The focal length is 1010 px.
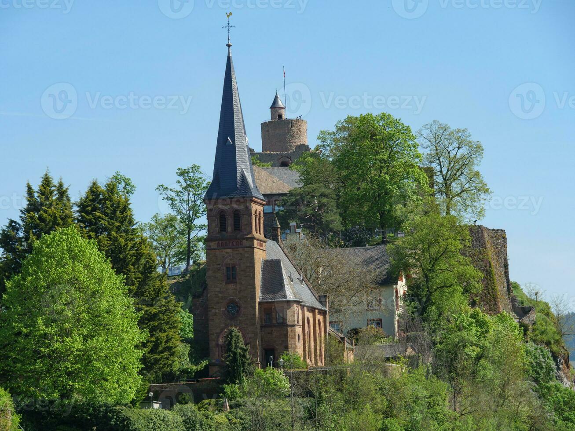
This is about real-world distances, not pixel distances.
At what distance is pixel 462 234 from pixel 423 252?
3697 mm

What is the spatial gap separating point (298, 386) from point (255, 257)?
10206mm

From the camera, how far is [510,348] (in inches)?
2648

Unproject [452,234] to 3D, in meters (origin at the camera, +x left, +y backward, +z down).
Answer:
(-12.27, -75.25, 1.42)

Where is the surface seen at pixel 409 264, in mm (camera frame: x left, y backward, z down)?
(-9110, -75812, 3700)

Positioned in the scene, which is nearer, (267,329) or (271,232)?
(267,329)

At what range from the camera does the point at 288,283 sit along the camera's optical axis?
215ft

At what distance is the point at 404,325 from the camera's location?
74.8m

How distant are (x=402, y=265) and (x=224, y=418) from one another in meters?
28.2

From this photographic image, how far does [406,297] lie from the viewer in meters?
77.4

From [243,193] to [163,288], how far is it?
892 centimetres

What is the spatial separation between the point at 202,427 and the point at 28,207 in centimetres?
1564

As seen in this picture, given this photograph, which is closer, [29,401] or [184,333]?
[29,401]

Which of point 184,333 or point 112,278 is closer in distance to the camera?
point 112,278

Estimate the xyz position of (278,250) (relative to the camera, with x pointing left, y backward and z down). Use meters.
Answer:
(0.65, -71.06, 2.48)

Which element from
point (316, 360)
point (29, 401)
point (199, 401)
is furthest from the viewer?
point (316, 360)

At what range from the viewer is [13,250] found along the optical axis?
5372 centimetres

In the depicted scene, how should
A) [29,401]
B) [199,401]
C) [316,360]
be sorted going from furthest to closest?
1. [316,360]
2. [199,401]
3. [29,401]

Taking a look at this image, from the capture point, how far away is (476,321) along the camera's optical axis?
71625 mm

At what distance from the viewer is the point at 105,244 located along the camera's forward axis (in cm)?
5684

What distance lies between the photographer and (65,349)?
47688 millimetres

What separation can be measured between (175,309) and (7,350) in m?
13.6

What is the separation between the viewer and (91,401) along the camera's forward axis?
4806 cm
